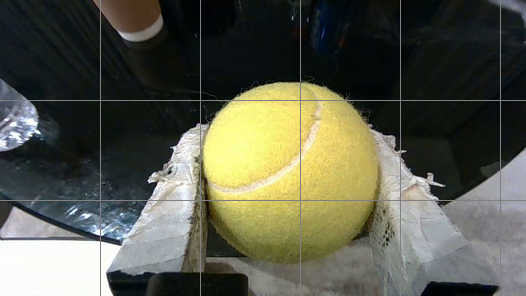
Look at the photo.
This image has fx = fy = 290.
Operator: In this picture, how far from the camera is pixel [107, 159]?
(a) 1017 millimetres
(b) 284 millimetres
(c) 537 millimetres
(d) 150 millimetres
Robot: (b)
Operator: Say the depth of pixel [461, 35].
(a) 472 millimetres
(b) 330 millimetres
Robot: (b)
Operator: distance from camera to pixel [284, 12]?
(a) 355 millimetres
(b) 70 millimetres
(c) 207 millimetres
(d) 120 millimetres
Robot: (a)
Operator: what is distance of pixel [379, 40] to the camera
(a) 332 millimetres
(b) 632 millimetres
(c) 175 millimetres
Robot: (a)
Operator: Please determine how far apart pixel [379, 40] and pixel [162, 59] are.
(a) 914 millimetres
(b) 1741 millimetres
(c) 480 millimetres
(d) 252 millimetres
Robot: (d)
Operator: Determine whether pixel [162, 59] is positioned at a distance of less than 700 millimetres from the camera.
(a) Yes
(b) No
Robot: (a)
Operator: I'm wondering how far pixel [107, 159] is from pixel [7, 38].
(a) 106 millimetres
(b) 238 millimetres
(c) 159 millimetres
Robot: (b)
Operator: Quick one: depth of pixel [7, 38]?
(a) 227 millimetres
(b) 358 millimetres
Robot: (b)
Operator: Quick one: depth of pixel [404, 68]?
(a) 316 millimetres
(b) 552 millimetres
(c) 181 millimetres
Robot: (a)
